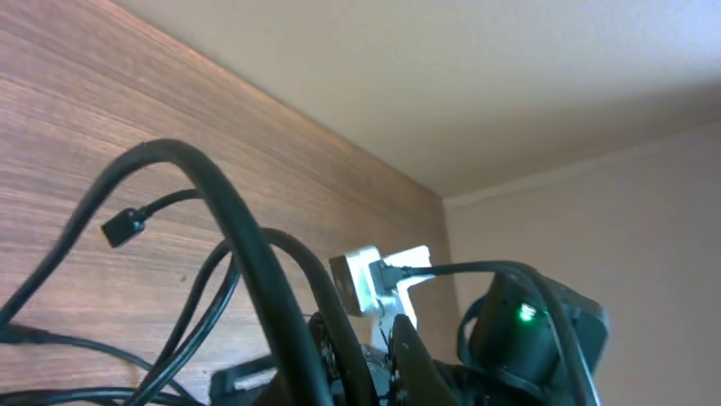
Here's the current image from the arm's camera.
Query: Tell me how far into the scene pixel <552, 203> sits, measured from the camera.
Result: Approximately 32.9 inches.
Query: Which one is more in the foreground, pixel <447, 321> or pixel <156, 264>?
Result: Pixel <156, 264>.
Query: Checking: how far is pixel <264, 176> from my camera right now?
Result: Approximately 19.5 inches.
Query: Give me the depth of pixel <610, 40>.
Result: Approximately 20.2 inches.
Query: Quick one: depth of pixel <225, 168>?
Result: Approximately 17.7 inches.
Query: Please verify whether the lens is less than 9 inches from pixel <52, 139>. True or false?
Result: False.
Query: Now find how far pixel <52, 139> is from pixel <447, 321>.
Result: Approximately 30.1 inches.
